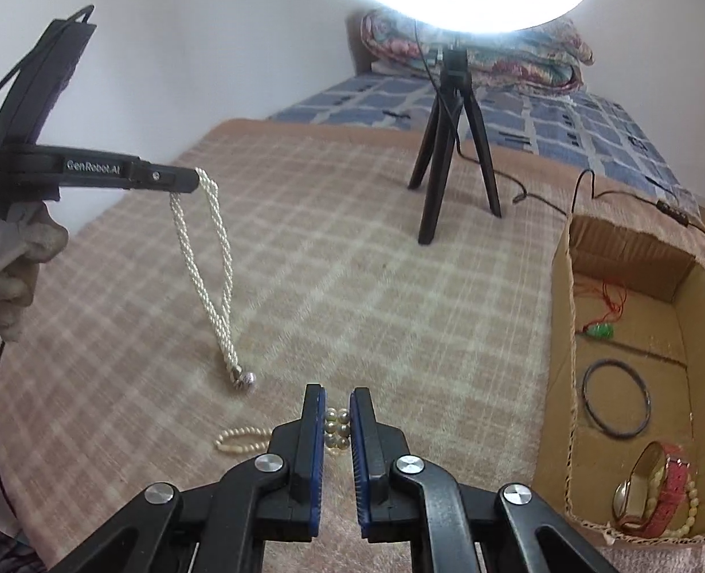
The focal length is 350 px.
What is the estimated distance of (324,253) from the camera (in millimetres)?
350

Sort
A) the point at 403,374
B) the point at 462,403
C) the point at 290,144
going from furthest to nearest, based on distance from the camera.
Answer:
the point at 290,144
the point at 403,374
the point at 462,403

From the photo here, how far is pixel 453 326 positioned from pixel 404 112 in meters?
0.589

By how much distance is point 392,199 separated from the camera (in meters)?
0.419

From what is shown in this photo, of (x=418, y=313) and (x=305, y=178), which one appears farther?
(x=305, y=178)

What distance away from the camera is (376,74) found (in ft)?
3.544

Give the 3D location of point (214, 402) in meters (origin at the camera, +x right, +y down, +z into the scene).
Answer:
(-0.103, 0.086, 0.238)

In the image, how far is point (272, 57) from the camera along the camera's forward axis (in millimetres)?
721

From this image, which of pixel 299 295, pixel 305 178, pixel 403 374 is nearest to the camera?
pixel 403 374

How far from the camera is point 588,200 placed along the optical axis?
0.408 metres

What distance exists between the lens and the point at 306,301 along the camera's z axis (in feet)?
0.997

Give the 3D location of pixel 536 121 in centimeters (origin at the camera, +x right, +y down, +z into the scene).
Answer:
(45.1, -40.4, 70.8)

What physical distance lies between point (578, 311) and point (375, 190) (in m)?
0.280

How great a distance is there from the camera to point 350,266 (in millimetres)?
334

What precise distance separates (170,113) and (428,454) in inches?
26.54

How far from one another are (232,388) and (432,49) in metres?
1.137

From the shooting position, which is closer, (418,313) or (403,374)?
(403,374)

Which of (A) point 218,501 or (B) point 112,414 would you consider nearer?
(A) point 218,501

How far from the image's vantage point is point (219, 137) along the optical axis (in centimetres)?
63.1

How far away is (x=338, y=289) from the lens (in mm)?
313

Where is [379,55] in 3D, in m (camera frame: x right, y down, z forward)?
(0.103, -0.778, 1.002)

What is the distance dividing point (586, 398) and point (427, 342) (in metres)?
0.134

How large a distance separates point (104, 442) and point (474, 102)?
1.508 ft
